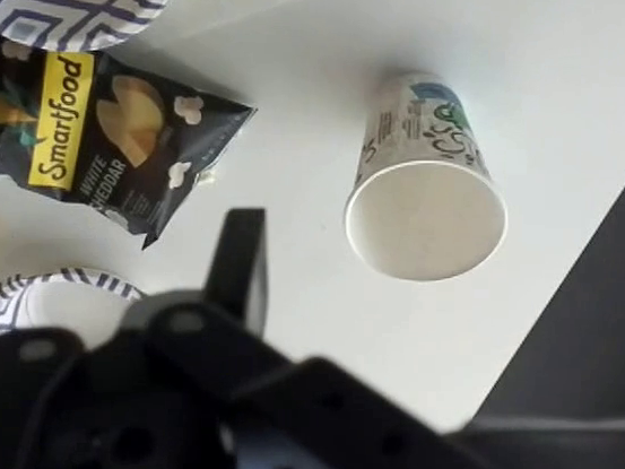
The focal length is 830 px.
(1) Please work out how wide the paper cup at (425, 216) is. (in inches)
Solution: approximately 3.2in
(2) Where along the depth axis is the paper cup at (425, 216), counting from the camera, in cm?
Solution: approximately 46.0cm
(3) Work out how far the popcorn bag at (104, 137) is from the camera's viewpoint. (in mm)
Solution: approximately 517mm
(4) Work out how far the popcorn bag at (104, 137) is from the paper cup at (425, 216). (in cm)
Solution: approximately 20.7cm
